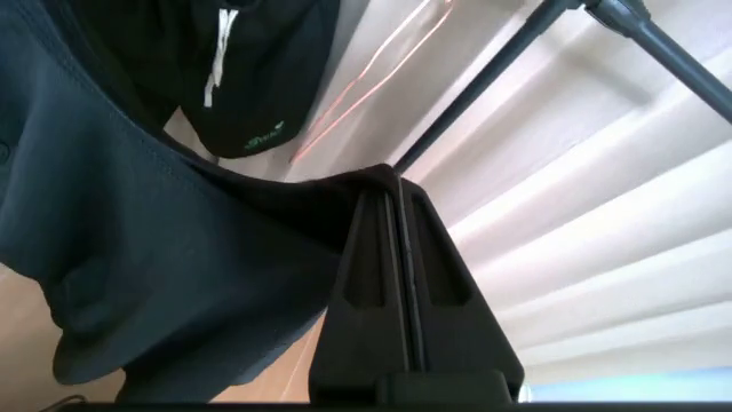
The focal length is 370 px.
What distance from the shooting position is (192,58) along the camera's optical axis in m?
0.52

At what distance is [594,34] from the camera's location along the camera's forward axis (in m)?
0.58

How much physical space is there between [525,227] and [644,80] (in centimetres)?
39.9

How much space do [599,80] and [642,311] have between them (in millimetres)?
648

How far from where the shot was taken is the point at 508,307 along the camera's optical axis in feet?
3.76

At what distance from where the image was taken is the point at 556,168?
72.6 centimetres

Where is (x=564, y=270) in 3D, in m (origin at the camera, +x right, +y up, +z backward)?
(0.503, -0.159, -0.937)

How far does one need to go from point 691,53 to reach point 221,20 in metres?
0.65

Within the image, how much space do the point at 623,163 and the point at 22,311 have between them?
146.5 cm

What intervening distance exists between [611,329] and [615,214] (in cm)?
44.2

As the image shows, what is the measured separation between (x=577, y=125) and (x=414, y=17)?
341 millimetres

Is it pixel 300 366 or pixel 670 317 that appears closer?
pixel 670 317

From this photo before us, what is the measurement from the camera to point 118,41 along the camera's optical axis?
42.2cm

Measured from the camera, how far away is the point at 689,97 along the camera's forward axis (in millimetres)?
576

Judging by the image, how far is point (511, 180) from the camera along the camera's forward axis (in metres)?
0.78

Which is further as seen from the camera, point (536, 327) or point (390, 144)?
point (536, 327)

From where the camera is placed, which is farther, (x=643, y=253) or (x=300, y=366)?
(x=300, y=366)

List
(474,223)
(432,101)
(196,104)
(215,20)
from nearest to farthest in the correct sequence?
(215,20)
(196,104)
(432,101)
(474,223)

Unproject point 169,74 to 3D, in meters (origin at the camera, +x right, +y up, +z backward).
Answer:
(-0.278, 0.189, -0.526)

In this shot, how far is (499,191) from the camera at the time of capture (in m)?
0.81

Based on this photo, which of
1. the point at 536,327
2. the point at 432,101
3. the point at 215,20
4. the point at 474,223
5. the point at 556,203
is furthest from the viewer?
the point at 536,327

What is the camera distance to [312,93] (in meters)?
0.77

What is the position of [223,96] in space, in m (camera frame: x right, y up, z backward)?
(-0.238, 0.187, -0.625)
